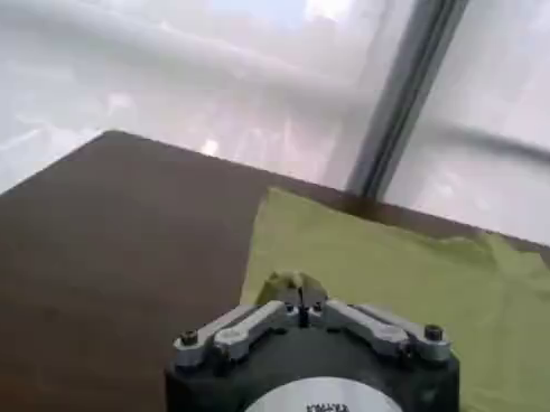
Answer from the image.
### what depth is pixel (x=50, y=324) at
30.7 cm.

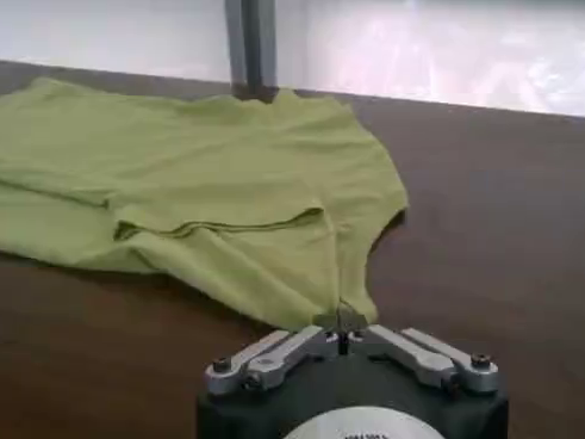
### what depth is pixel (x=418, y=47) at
71.2 cm.

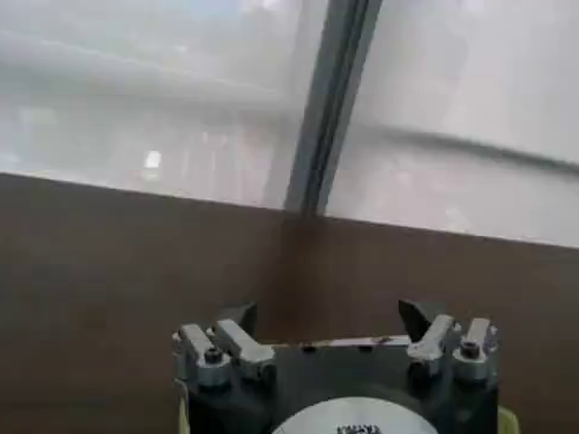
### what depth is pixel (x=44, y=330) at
37.4 cm.

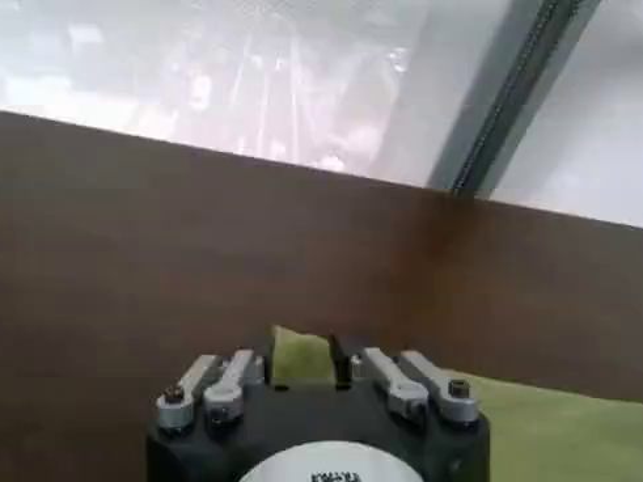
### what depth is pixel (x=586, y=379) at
27.9 cm.

